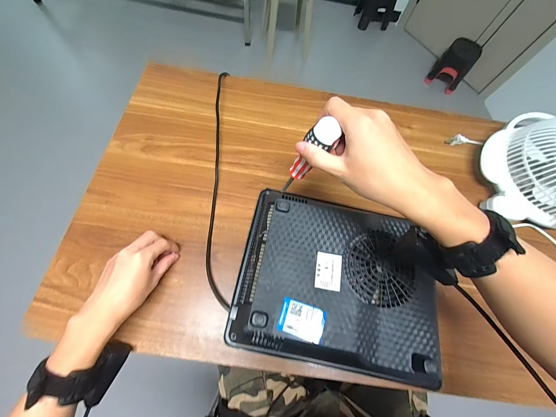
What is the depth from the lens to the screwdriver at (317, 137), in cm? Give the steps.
Edges: (341, 130), (281, 190)
True size parallel to the image plane: about 11.2 cm
Size in pixels = sqrt((341 - 281)^2 + (190 - 130)^2) = 85 px
Focal length: about 240 px
Distance = focal length * true size / size in pixels = 240 * 11.2 / 85 = 31.6 cm
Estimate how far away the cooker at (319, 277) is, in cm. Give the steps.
Edges: (238, 275), (437, 318)
True size parallel to the image plane: about 33.3 cm
Size in pixels = sqrt((437 - 238)^2 + (318 - 275)^2) = 204 px
Distance = focal length * true size / size in pixels = 240 * 33.3 / 204 = 39.2 cm
